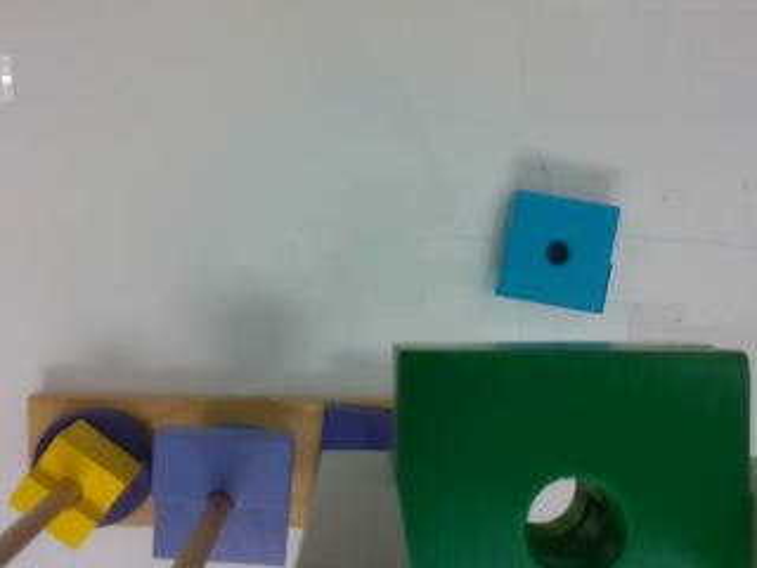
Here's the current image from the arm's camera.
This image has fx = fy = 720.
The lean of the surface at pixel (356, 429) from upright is 87 degrees.
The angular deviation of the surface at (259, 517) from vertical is 75 degrees.
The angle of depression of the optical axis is 86 degrees.
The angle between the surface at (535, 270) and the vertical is 88 degrees.
